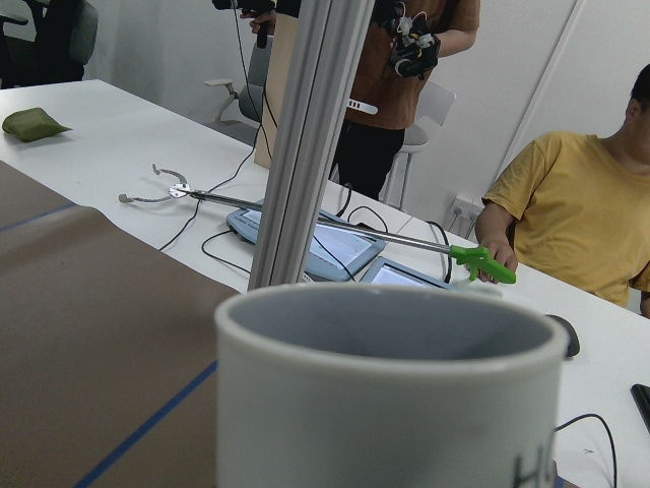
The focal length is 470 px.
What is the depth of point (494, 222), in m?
1.304
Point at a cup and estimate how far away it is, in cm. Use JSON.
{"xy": [355, 385], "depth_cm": 9.1}
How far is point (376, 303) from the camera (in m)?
0.160
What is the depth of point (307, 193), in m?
0.520
